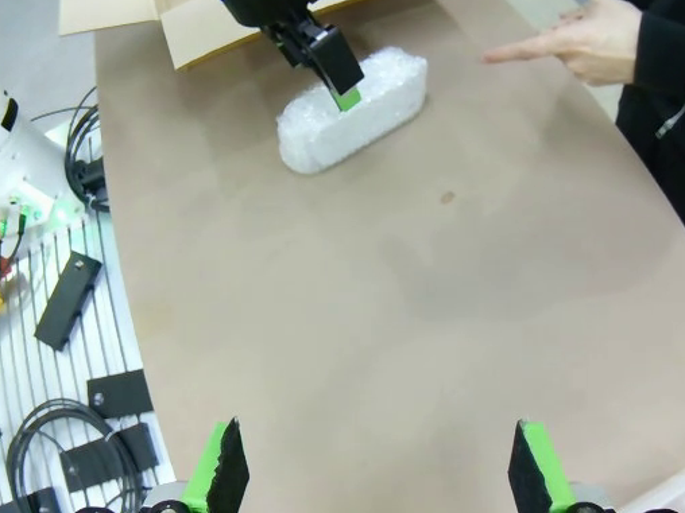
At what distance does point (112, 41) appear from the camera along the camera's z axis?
685mm

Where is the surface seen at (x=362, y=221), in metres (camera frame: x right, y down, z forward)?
(0.020, -0.036, 0.498)

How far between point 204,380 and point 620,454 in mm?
408

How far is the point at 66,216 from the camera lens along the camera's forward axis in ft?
2.358

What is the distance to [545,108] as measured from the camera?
1.743 feet

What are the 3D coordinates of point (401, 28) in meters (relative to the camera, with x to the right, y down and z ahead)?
(0.077, -0.308, 0.606)

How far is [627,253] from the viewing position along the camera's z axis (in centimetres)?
45.1

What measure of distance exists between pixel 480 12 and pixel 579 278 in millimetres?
400

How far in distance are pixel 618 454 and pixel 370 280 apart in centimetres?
29.5

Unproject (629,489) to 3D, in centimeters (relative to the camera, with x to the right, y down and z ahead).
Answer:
(26.8, 21.2, 36.1)

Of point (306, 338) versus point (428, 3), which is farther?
point (428, 3)

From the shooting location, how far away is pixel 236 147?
556 millimetres

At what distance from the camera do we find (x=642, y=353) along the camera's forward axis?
1.342ft

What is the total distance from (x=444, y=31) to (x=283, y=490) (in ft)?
1.905

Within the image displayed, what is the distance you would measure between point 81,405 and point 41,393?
10.9 cm

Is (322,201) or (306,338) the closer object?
(306,338)

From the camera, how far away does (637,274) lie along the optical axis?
1.446 ft

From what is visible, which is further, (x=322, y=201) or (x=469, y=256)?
(x=322, y=201)

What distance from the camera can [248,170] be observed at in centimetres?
54.0

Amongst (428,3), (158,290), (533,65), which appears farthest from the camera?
(428,3)

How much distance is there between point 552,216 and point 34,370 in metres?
0.741

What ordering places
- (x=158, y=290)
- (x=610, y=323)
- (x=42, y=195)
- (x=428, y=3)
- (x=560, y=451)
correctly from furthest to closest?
(x=42, y=195), (x=428, y=3), (x=158, y=290), (x=610, y=323), (x=560, y=451)

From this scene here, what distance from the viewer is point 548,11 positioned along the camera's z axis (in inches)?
66.79
